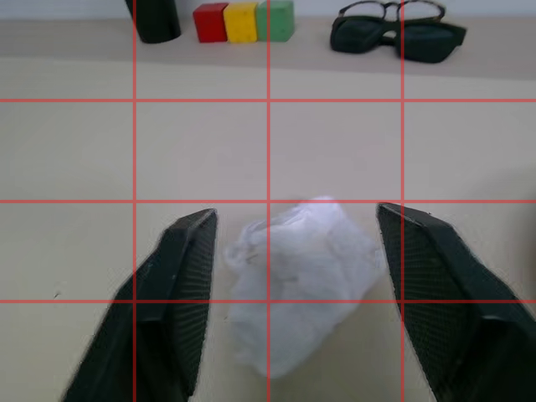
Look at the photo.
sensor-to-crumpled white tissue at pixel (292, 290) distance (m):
0.139
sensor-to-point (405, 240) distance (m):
0.084
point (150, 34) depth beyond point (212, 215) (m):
0.377
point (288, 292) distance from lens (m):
0.139
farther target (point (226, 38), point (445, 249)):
point (226, 38)
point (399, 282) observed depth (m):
0.087
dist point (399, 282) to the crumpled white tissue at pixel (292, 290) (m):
0.059
